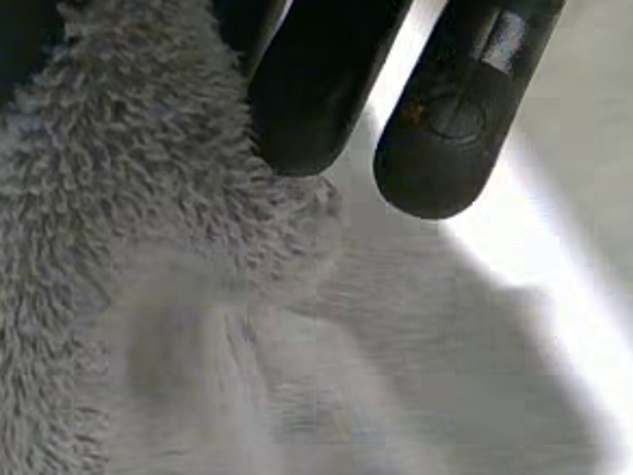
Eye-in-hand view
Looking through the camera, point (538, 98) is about 675 millimeters away.
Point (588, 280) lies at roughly 636 millimeters from the camera.
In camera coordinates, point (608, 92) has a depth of 650 millimeters.
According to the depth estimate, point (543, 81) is 672 millimeters from the camera.
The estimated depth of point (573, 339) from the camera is 583 millimeters.
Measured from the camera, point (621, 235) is 659 millimeters away.
